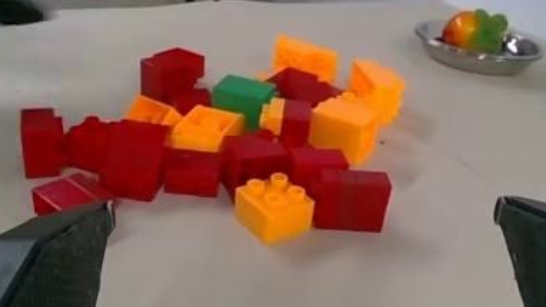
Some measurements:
is the red brick @ [350, 200] thinner than 2.9 inches across
Reply YES or NO.
Answer:
YES
So how far away from us is the block @ [243, 99] in this picture? In inches, please.
Answer:
15.5 inches
Tell me how wide the yellow brick @ [272, 209] is. In inches, please.
Answer:
1.6 inches
